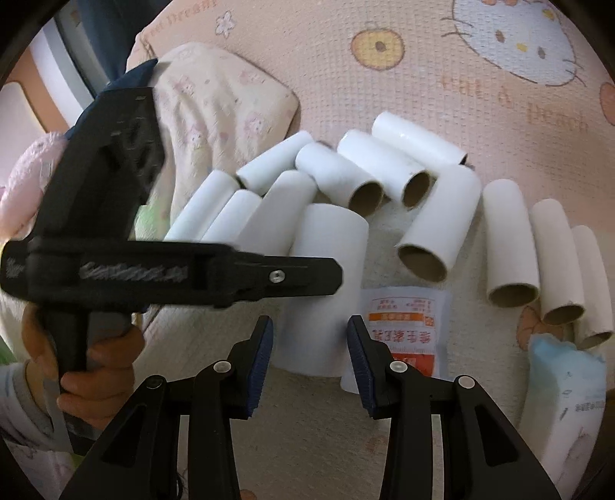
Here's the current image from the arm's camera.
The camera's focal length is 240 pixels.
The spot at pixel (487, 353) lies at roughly 12.5 centimeters from the camera.
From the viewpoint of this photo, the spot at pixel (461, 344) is 13.9 centimeters away.
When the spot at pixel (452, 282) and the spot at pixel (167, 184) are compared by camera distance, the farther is the spot at pixel (167, 184).
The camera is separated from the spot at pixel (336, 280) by 11.2 centimeters.
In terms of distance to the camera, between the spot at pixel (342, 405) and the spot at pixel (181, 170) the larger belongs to the spot at pixel (181, 170).
